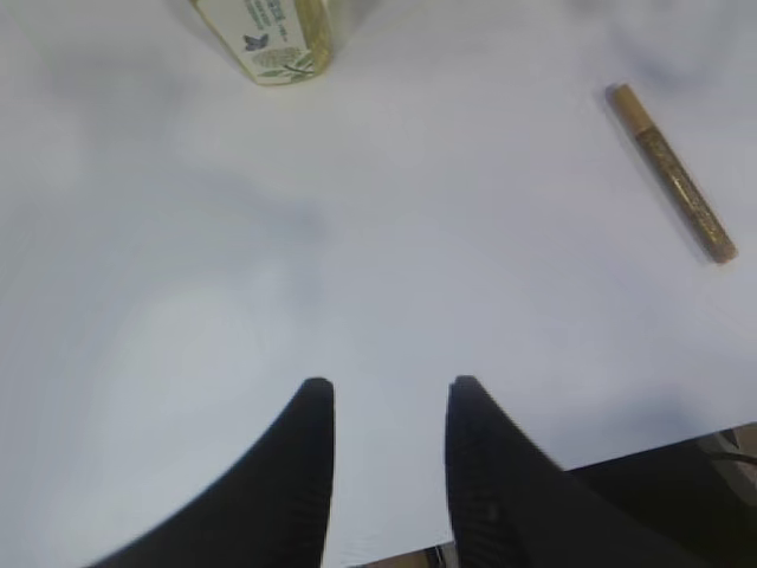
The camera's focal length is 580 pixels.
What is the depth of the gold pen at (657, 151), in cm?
35.9
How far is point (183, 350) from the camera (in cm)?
38.4
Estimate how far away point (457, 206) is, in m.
0.380
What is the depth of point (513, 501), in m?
0.075
